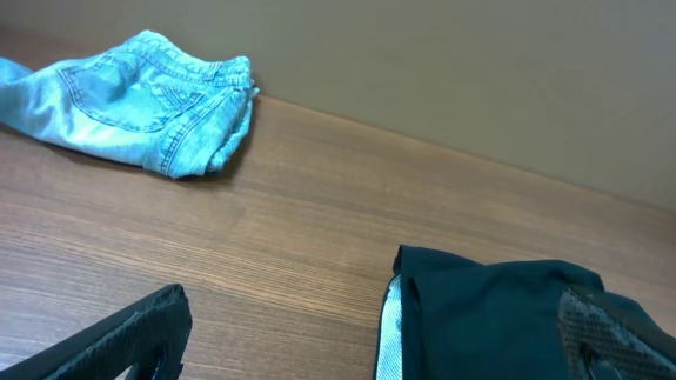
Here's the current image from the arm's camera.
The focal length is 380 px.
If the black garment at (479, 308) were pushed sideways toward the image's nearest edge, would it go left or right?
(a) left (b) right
(b)
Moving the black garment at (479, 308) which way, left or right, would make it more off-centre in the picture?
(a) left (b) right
(b)
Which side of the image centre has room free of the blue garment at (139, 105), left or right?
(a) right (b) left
(a)
